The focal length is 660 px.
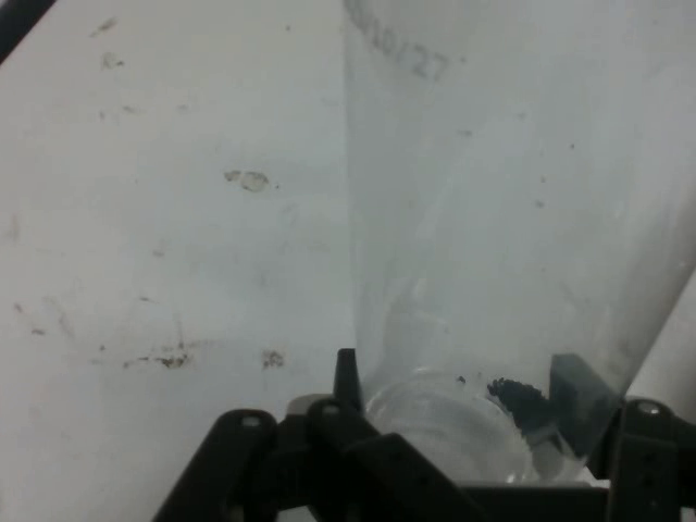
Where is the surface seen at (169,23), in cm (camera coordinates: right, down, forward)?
(-10.3, -13.6, 37.9)

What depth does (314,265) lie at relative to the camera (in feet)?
0.865

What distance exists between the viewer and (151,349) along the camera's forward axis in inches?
9.40

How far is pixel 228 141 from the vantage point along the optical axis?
0.313 metres

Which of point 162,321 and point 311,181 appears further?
point 311,181

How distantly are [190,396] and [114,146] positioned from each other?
0.468ft

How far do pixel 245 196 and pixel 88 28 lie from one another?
0.552 ft

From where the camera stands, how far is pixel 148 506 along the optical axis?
0.665 feet

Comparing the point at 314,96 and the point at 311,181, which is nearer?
the point at 311,181

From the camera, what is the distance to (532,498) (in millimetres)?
109

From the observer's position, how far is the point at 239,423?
0.126m

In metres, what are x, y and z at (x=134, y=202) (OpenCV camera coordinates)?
(-0.093, -0.025, 0.287)

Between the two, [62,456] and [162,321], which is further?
[162,321]

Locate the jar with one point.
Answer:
(510, 207)

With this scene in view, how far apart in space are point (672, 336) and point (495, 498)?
0.160 m

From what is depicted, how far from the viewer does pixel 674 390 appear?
22.5 centimetres

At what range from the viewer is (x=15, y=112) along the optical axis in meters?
0.327
